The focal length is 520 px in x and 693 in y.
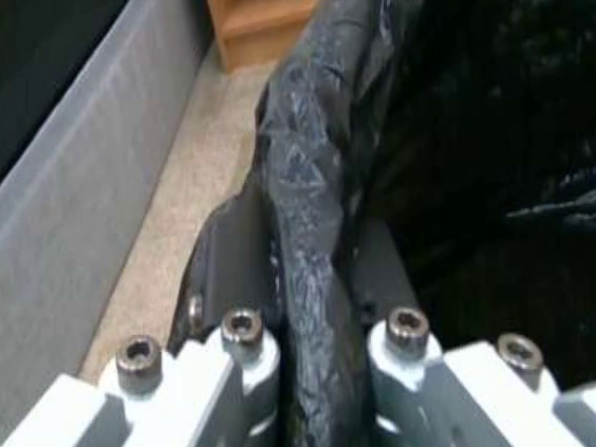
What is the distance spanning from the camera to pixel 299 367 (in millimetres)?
92

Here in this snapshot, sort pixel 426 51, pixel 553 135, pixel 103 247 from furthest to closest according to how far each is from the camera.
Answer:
pixel 103 247
pixel 553 135
pixel 426 51

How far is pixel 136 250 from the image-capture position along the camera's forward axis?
2.401ft

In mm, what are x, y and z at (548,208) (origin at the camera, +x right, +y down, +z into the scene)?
(95, -4, 208)

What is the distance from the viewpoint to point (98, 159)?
0.665 metres

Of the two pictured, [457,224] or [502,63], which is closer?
[502,63]

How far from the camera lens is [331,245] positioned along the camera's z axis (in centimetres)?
10.1

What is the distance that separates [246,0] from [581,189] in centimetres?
97.2

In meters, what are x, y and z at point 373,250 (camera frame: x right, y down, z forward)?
(0.016, 0.004, 0.115)

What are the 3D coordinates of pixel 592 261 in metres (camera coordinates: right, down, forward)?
(0.112, 0.011, 0.211)

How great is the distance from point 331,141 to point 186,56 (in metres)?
0.937

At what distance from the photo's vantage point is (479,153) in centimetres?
19.3

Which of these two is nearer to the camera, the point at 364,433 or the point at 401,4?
the point at 364,433

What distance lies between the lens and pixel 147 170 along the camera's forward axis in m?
0.795

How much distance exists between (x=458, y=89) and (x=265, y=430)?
0.400 ft

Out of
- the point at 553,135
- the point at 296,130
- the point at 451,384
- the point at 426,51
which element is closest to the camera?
the point at 451,384

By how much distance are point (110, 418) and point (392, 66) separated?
0.301 ft

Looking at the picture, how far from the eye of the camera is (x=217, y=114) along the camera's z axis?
0.945m

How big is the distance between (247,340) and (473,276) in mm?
145

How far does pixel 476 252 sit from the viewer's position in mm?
210

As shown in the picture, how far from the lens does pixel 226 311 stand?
95mm

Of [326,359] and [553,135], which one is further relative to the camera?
[553,135]
